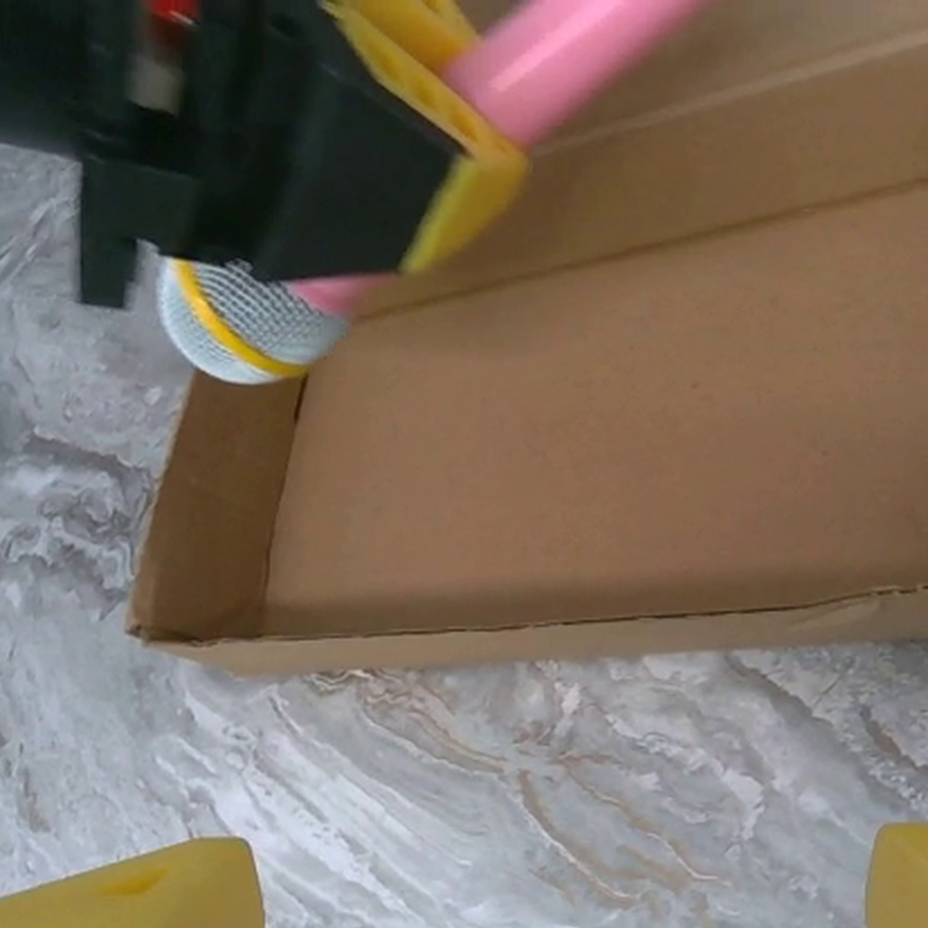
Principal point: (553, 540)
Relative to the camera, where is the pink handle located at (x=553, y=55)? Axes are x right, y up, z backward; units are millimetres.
[0, 116, -209]
